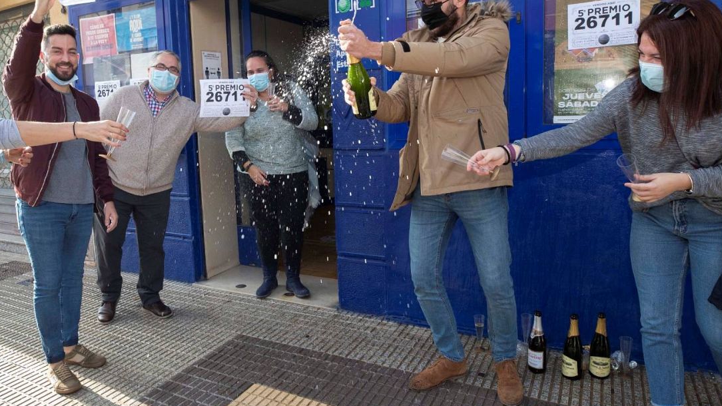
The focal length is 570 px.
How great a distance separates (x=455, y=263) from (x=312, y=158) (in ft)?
5.54

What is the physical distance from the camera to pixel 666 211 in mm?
2572

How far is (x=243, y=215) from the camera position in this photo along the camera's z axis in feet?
18.9

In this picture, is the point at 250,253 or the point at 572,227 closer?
the point at 572,227

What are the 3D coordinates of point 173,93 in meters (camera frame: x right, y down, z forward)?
(-1.47, -0.86, 4.40)

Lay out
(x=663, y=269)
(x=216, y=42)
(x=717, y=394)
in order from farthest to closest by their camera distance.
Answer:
(x=216, y=42), (x=717, y=394), (x=663, y=269)

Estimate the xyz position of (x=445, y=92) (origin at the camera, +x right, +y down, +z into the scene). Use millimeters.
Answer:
(431, -570, 2999)

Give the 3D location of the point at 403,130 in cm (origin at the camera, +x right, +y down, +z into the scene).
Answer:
(29, -50, 399)

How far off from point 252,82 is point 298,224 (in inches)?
49.7

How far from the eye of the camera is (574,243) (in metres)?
3.60

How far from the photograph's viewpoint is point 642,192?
232 cm

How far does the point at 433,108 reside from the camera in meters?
3.03

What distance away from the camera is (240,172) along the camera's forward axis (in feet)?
16.2

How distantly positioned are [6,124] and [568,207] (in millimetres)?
3034

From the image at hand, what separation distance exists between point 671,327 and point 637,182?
2.36 ft

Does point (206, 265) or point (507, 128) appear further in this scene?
point (206, 265)

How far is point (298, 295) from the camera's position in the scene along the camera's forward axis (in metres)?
4.82

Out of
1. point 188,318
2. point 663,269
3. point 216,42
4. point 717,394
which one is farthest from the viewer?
point 216,42

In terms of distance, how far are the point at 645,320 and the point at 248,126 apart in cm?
324

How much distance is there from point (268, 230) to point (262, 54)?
1.46m

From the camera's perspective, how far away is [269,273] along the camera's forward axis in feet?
16.2

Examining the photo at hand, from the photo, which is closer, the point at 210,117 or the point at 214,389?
the point at 214,389

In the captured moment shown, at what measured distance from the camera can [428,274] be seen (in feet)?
10.4
